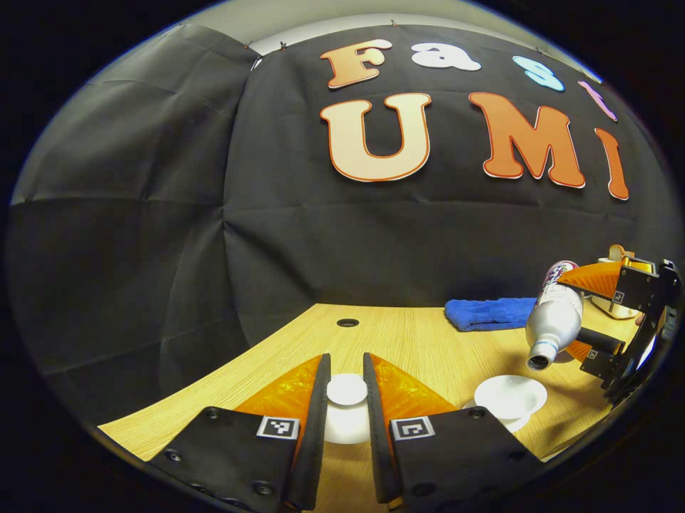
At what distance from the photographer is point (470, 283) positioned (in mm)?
561

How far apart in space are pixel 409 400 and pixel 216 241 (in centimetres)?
68.4

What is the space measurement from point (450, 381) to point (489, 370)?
76 mm

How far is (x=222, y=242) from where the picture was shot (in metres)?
0.644

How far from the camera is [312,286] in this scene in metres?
0.704

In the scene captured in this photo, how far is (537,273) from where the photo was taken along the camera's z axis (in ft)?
1.590

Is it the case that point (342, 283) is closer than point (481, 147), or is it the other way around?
point (481, 147)

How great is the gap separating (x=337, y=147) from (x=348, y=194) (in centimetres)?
17.1

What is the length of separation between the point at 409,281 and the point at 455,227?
0.692ft

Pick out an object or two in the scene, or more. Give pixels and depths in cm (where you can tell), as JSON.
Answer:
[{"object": "open white teacup", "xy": [510, 396]}, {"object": "wooden table", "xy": [413, 338], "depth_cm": 44.7}, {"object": "silver water bottle", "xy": [554, 320]}, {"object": "white teacup lid", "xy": [347, 389], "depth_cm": 10.0}, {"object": "folded blue towel", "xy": [488, 313], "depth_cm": 44.6}]

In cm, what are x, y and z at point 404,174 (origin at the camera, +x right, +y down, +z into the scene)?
(16.5, -24.7, 55.6)

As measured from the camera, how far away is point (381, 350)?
0.404 m

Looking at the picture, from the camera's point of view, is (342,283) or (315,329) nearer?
(315,329)

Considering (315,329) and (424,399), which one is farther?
(315,329)

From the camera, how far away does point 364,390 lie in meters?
0.098

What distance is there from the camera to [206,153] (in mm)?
532

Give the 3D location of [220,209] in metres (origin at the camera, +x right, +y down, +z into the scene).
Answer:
(-0.379, -0.167, 0.628)

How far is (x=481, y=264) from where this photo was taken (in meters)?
0.538
